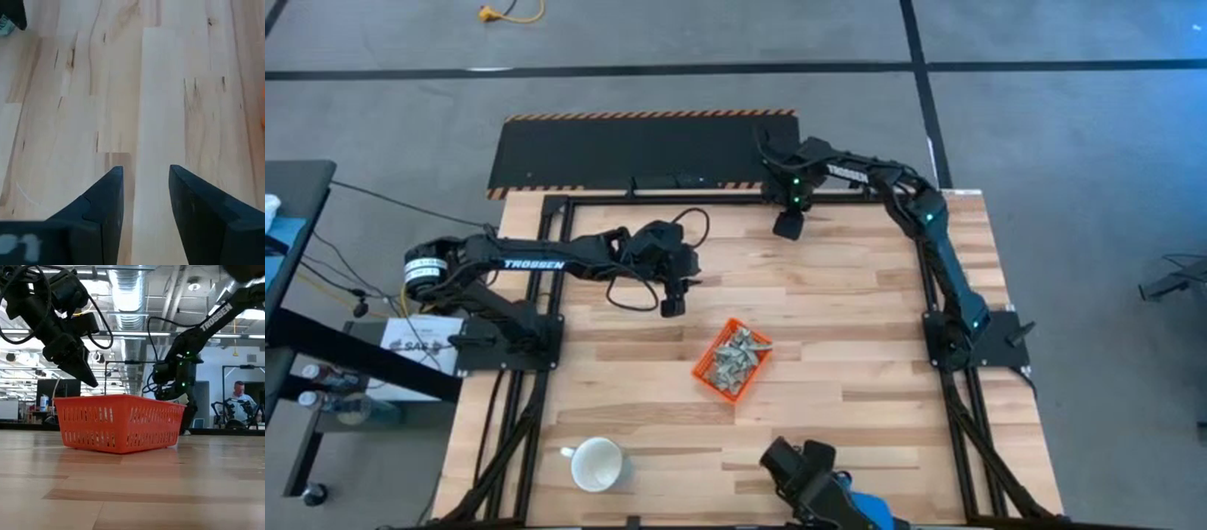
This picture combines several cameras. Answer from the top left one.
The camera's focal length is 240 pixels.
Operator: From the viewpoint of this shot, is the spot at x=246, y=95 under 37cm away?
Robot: yes
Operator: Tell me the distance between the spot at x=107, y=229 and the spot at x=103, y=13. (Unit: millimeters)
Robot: roughly 287mm
